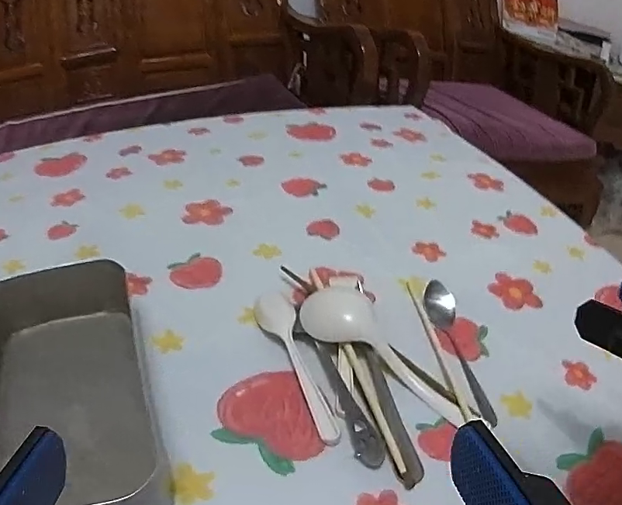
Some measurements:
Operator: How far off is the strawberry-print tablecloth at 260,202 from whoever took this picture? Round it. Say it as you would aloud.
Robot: Fifty-four centimetres
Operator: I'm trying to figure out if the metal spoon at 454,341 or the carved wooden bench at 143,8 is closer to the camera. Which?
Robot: The metal spoon
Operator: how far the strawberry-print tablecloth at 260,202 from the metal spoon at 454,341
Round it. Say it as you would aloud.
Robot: Twenty-seven centimetres
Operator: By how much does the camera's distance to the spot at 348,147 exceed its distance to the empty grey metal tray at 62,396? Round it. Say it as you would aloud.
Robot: Forty centimetres
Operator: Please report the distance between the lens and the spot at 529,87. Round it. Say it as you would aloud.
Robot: One hundred forty-six centimetres
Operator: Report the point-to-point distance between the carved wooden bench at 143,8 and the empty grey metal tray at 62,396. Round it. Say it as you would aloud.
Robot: One hundred twenty-five centimetres
